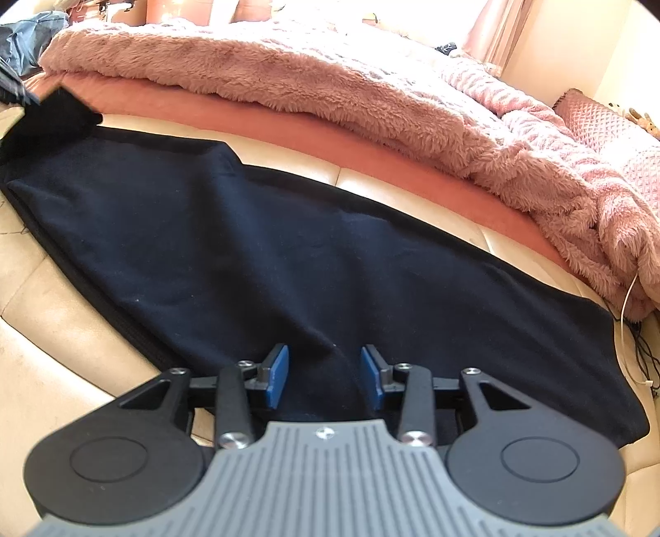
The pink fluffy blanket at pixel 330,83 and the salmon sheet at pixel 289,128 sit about 9.1 centimeters from each other.
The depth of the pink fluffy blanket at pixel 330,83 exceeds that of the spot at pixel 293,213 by 11.9 centimeters.
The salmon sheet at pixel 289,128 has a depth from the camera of 37.1 centimeters.
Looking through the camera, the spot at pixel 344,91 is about 36.3 centimeters away.
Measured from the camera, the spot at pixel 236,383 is 8.4 centimeters away.
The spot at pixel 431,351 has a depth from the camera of 18.6 centimeters.
